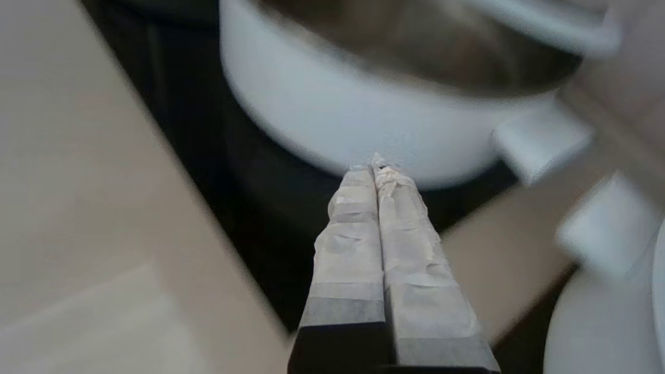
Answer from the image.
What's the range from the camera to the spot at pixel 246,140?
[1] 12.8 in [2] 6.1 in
[1] 12.8 in

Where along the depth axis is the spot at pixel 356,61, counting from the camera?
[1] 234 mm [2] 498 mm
[1] 234 mm

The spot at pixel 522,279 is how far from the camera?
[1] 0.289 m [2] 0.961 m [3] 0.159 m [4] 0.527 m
[1] 0.289 m

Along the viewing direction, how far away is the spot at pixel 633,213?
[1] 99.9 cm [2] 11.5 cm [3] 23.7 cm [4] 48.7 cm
[3] 23.7 cm

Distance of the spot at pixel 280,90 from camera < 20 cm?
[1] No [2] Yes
[1] No

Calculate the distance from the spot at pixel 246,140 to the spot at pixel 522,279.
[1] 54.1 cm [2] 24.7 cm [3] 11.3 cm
[2] 24.7 cm

